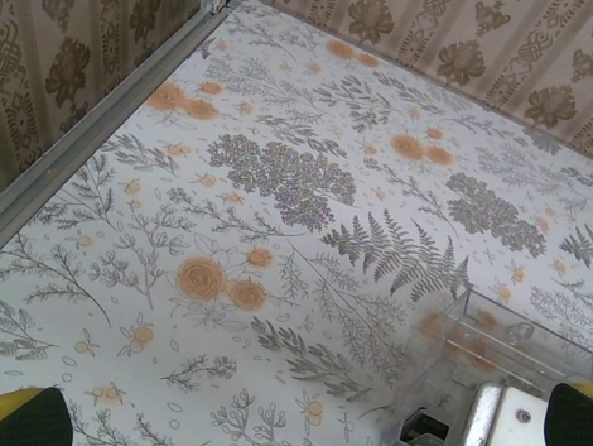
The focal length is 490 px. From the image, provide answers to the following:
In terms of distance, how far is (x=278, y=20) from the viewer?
2.182ft

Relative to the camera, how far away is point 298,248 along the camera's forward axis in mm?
449

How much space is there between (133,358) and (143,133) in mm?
227

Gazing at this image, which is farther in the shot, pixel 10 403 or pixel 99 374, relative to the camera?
pixel 99 374

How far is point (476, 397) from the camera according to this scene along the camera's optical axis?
0.759 feet

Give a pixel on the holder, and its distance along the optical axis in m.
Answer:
(520,361), 0.442 m

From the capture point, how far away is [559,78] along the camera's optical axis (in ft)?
2.164

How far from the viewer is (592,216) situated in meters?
0.601

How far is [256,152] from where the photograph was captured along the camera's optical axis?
506 millimetres

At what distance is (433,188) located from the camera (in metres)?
0.549

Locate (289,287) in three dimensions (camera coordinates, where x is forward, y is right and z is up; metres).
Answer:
(0.421, -0.006, -0.055)

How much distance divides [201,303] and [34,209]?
0.157m

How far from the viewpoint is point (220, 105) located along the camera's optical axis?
0.533 meters

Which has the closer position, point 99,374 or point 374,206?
point 99,374

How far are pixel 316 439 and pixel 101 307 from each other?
0.185 metres

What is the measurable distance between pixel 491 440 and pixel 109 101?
0.447m

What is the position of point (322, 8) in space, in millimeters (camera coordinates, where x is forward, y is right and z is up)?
(703, 37, 306)
